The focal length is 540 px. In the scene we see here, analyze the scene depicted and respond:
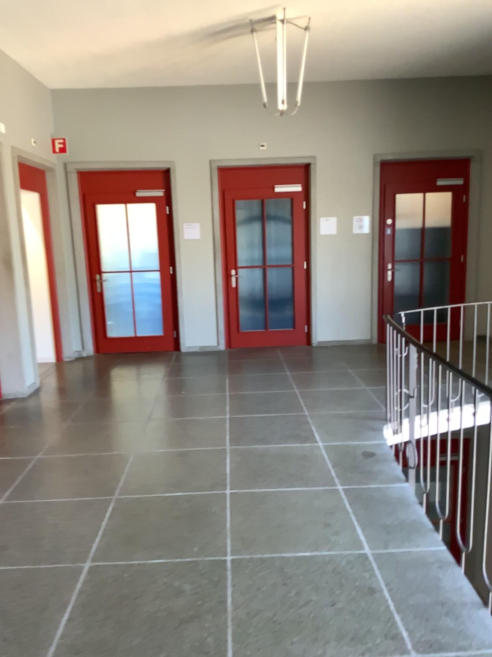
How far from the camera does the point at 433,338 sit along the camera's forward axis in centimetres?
459

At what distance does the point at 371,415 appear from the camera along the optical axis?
449 centimetres

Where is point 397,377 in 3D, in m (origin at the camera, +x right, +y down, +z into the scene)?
(0.98, 0.36, 3.48)

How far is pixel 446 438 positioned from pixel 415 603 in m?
0.79

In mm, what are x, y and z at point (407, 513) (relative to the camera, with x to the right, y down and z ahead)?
(897, 1058, 2973)

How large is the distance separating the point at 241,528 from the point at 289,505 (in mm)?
363

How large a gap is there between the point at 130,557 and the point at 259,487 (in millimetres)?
956

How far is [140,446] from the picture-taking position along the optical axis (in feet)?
13.2

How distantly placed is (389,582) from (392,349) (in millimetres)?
1584

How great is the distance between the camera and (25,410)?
4.88 metres

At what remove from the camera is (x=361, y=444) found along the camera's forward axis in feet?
12.9

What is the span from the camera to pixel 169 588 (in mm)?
2412

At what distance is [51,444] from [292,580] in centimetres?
238

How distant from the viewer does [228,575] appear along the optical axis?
2.48m

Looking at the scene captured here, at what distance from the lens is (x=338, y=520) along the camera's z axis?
2.92 metres

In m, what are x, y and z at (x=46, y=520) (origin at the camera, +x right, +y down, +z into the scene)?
(-1.11, 1.11, 3.01)

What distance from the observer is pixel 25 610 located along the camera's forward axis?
2.28m
